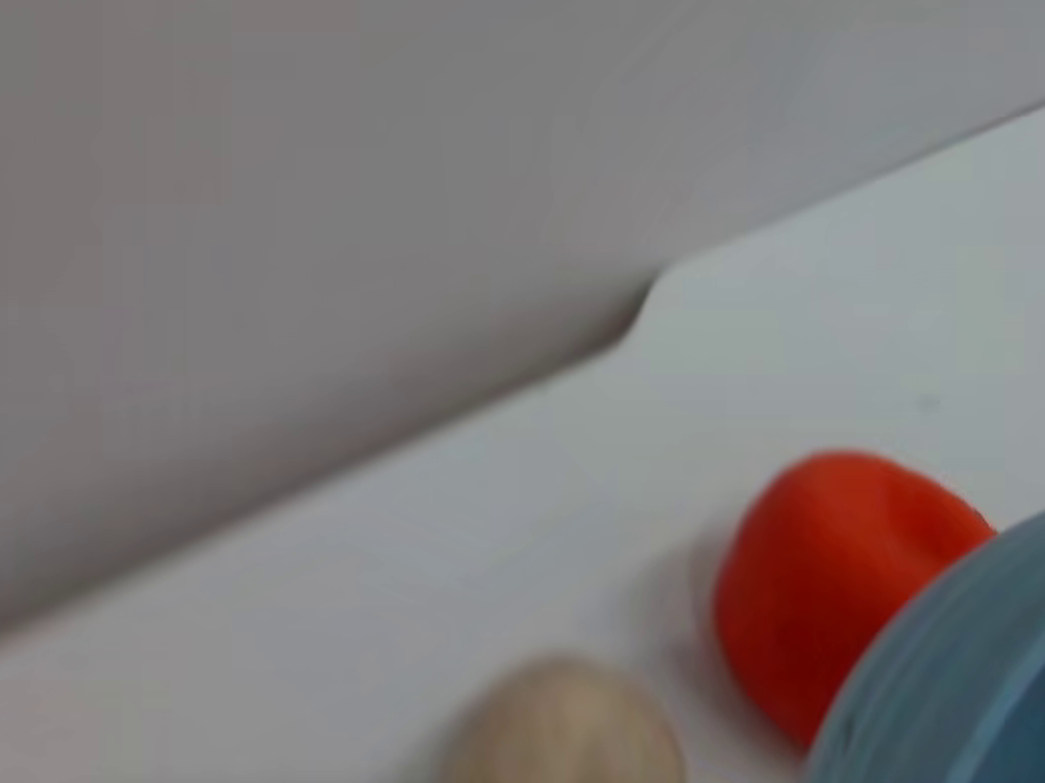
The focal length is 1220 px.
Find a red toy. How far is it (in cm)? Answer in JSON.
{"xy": [836, 584], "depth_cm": 31.4}
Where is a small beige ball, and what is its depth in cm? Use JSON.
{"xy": [566, 757], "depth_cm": 28.3}
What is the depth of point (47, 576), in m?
0.377
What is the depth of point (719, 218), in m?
0.477
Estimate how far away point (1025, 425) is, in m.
0.438
